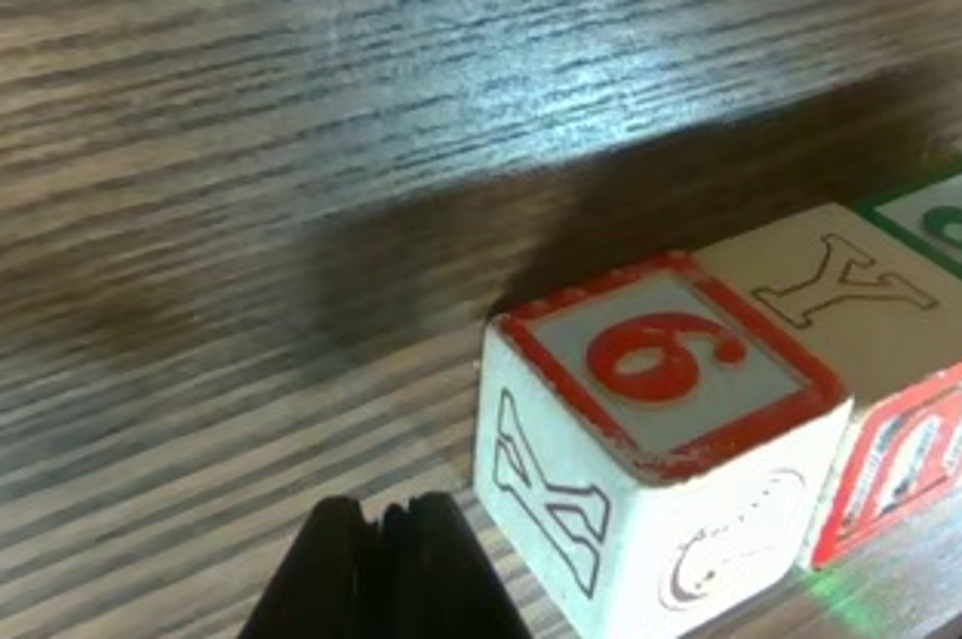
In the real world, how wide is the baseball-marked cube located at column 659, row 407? 4.1 cm
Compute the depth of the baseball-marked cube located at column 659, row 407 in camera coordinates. 10.1 cm
